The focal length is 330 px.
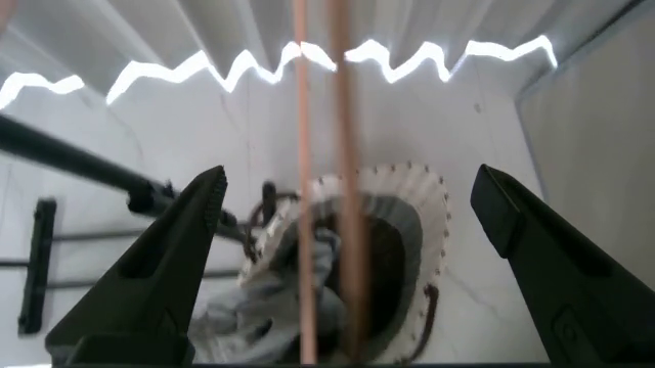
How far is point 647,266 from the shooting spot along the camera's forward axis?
2.608 ft

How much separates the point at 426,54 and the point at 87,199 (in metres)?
1.25

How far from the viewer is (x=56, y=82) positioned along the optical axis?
1153 mm

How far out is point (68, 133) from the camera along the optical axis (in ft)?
3.72

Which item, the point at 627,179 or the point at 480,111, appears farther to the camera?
the point at 480,111

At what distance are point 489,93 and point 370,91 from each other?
425 mm

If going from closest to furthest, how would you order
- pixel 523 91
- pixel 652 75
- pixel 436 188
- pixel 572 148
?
1. pixel 436 188
2. pixel 652 75
3. pixel 572 148
4. pixel 523 91

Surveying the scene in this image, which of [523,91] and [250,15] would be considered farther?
[523,91]

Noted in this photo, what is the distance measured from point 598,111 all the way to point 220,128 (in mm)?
1131

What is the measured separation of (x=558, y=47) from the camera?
43.22 inches

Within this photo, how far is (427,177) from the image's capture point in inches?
25.35

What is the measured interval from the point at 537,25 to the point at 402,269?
34.76 inches

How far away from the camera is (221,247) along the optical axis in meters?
1.04

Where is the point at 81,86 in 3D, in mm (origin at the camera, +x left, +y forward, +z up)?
(874, 1166, 350)

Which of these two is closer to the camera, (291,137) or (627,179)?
(627,179)

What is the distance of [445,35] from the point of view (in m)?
1.05

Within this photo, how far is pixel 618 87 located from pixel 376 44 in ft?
2.22

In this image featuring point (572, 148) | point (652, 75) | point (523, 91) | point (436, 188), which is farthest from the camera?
point (523, 91)

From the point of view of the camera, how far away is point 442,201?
62.4 cm

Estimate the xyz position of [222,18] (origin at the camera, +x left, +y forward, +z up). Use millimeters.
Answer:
(286, 912, 460)

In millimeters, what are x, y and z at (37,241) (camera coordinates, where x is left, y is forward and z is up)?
(906, 1020, -183)

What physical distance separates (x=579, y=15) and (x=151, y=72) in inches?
55.11

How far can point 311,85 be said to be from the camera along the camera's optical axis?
45.68 inches
